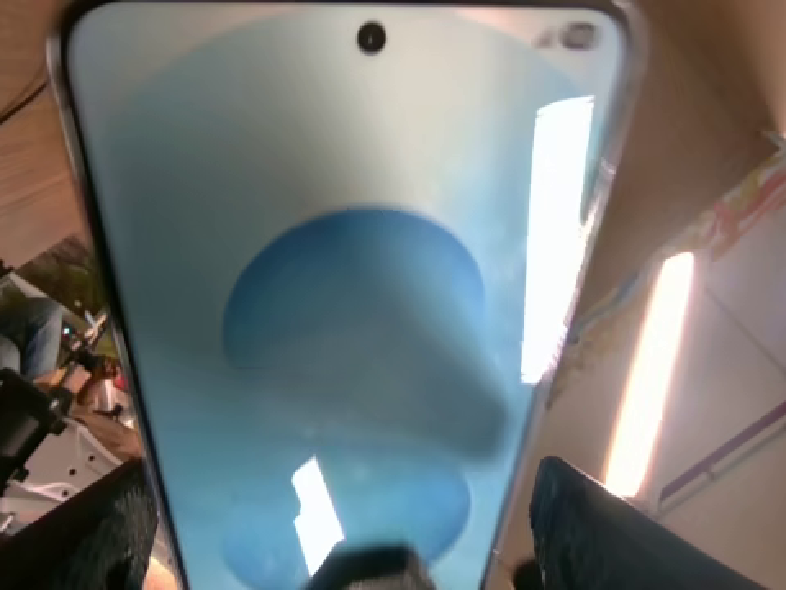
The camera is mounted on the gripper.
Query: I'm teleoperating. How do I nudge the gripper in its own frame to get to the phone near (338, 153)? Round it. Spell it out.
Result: zero centimetres left, six centimetres up and zero centimetres forward
